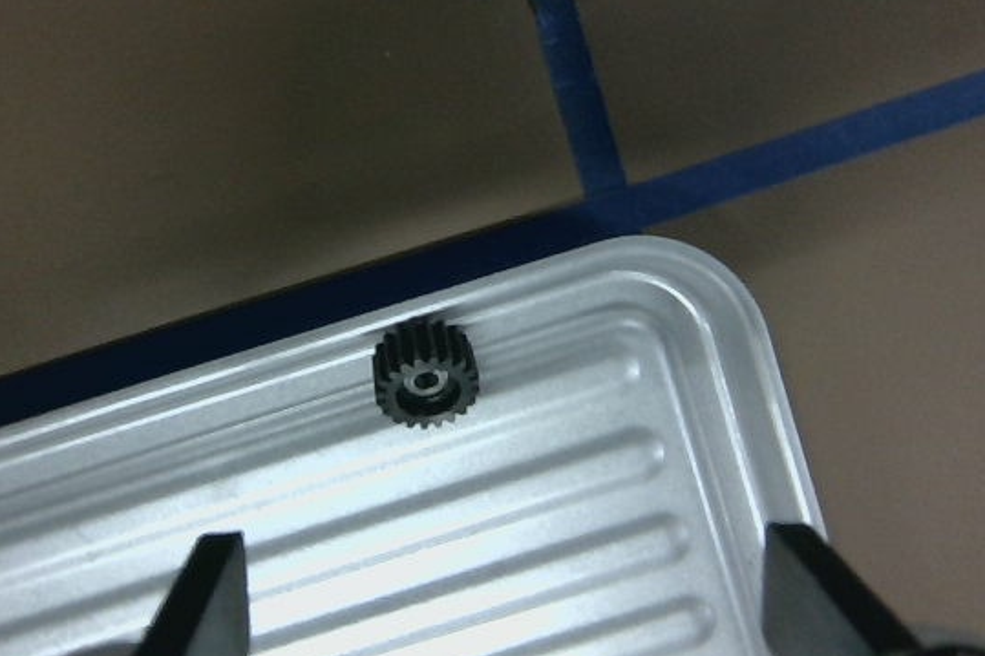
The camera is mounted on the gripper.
alignment offset from the tool axis to the small dark bearing gear: left: 0.6 inches / up: 1.3 inches
the small dark bearing gear forward separation from the fingertips along the gripper's axis: 0.6 inches
